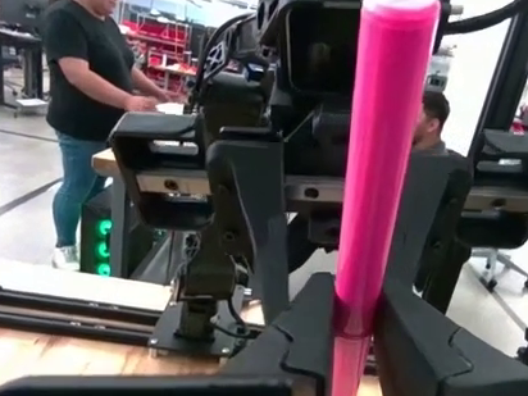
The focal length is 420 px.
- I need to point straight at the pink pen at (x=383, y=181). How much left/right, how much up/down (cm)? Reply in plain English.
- 0.1 centimeters to the right and 3.7 centimeters up to line up with the pink pen at (x=383, y=181).
